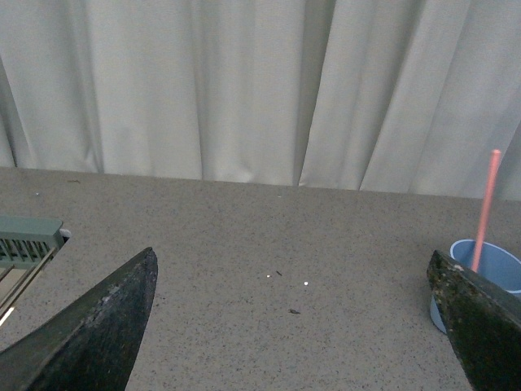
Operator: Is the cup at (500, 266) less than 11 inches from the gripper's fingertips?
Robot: No.
